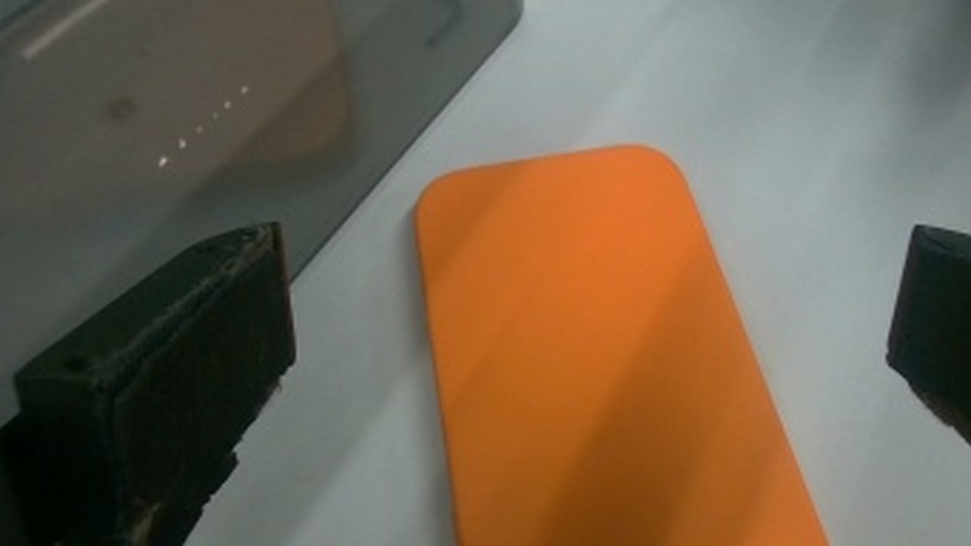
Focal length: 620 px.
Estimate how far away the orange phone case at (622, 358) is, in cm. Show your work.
Real size ≈ 7.4 cm
Opposite edges: (437, 383), (747, 342)
Apparent size = √((747 − 437)² + (383 − 342)²) = 313 px
Depth = focal length × real size ÷ apparent size = 620 × 7.4 ÷ 313 = 14.7 cm
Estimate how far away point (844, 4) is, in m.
0.22
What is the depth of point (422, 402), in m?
0.15
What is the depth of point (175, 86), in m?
0.19
